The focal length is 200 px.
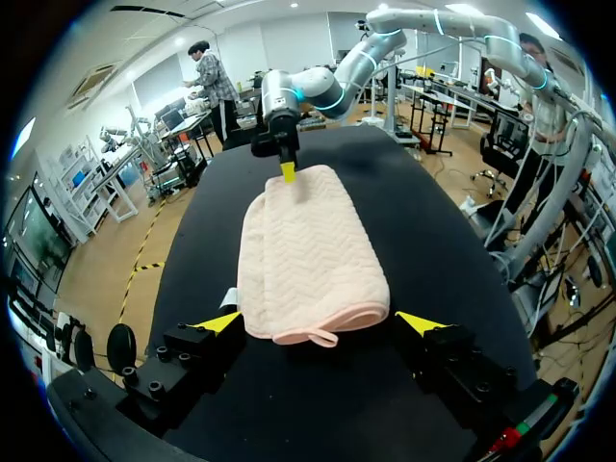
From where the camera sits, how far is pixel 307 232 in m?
0.328

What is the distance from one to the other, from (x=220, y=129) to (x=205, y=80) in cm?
64.6

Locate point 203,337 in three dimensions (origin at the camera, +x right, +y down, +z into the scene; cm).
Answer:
(-4.5, 4.0, 6.6)

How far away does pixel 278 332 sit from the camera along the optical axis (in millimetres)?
224

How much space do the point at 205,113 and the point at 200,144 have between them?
1.196 meters

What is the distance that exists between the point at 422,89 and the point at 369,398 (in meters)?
2.599

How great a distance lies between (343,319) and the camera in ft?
0.735

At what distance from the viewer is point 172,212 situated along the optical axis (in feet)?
5.568

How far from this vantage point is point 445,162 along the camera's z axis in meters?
1.812

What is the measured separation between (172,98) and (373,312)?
16.752ft

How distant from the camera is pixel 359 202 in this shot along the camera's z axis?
16.49 inches

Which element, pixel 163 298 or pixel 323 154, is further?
pixel 323 154

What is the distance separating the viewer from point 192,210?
480mm

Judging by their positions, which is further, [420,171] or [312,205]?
[420,171]

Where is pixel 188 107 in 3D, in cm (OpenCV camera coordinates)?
(-263.2, -270.5, 294.7)

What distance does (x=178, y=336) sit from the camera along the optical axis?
0.063 meters

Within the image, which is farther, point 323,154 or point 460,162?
point 460,162
